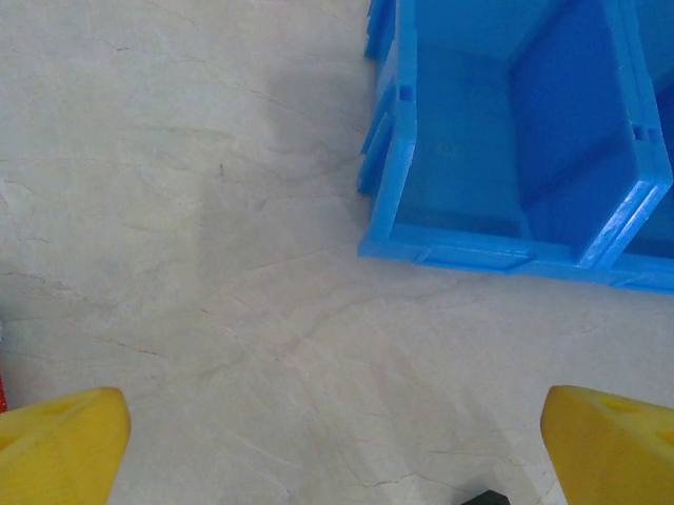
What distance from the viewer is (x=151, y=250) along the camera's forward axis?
28.6 cm

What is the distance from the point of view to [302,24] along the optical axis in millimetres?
370

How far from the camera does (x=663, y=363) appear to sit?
1.050 ft

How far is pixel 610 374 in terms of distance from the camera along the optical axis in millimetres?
310

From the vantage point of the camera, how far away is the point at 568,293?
1.071 feet

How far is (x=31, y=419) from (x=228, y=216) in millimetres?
236

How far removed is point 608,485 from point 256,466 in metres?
0.224

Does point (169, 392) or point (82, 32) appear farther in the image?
point (82, 32)

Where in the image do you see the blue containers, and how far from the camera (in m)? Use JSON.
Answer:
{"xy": [474, 253], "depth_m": 0.270}

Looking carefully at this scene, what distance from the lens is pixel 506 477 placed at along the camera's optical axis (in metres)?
0.275

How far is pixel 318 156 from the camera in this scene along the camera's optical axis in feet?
1.083

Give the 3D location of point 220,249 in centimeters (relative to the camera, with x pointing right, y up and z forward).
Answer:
(-7.8, 0.3, 29.4)

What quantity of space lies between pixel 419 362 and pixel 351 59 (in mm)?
265

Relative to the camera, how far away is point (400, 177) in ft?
0.745

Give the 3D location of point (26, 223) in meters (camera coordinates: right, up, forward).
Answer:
(-0.206, 0.021, 0.278)

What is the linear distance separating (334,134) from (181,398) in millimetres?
227

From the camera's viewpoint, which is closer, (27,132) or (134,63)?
(27,132)

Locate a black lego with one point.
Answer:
(487, 497)
